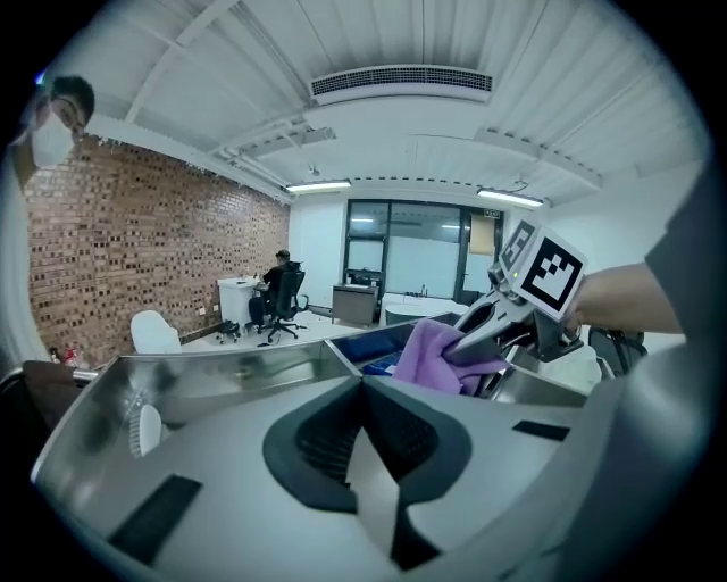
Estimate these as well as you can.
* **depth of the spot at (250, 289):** 283 centimetres
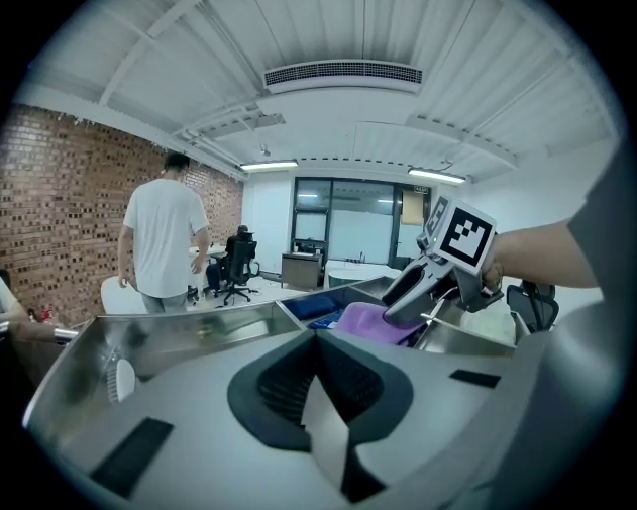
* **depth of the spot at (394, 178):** 367 centimetres
